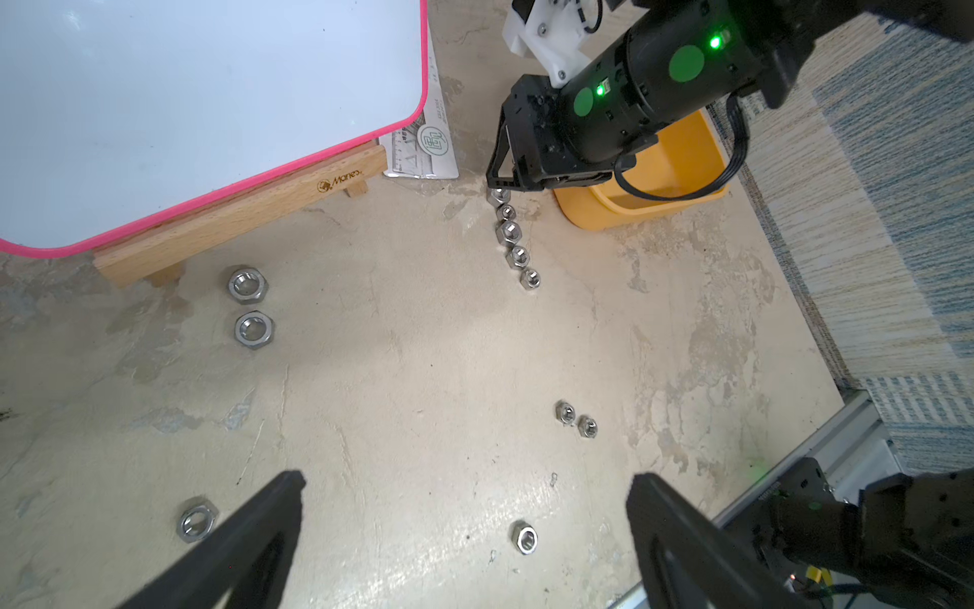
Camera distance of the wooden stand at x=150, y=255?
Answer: 0.198 m
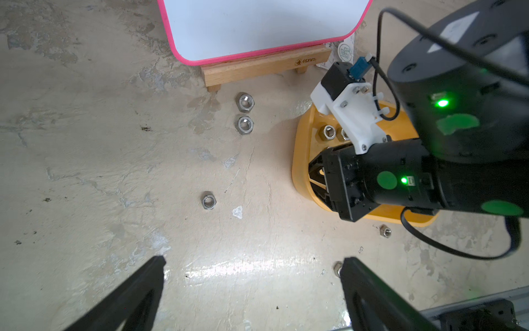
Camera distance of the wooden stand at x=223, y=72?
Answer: 0.225 m
